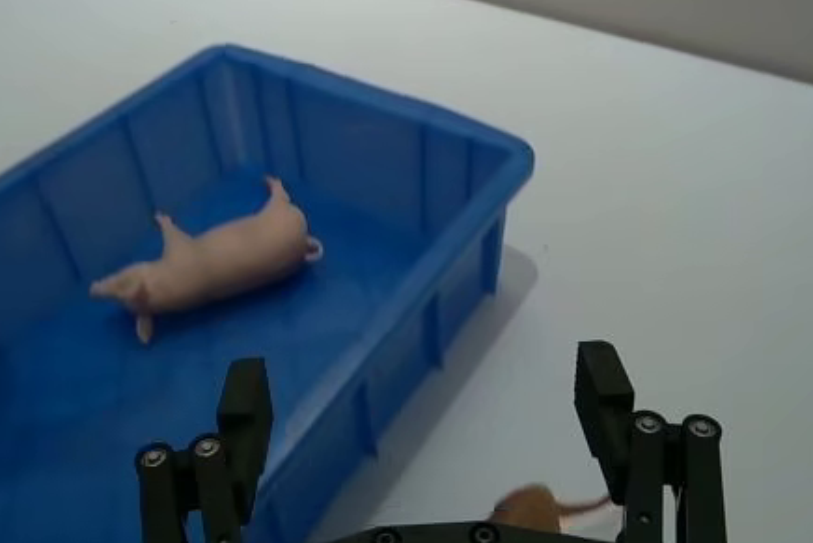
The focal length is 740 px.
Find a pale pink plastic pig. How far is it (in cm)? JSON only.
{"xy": [258, 249], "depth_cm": 31.6}
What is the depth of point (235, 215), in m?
0.371
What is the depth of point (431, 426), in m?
0.282
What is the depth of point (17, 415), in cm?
28.6
